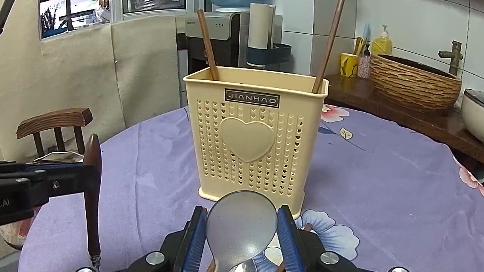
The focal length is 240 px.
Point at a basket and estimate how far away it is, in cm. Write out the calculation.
Location: (255, 121)
Edges: (191, 123), (313, 149)
Span in the image = sqrt((313 - 191)^2 + (149 - 123)^2) = 125 px
Actual span ≈ 13.1 cm
Distance = focal length * actual span / span in the image = 240 * 13.1 / 125 = 25.2 cm
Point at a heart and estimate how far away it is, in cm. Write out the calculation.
Location: (250, 141)
Edges: (220, 136), (272, 144)
Span in the image = sqrt((272 - 220)^2 + (144 - 136)^2) = 53 px
Actual span ≈ 5.5 cm
Distance = focal length * actual span / span in the image = 240 * 5.5 / 53 = 24.9 cm
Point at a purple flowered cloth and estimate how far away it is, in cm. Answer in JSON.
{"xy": [389, 198], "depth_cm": 29.9}
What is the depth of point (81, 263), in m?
0.203
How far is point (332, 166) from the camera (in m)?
0.376
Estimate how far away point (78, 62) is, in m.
0.761
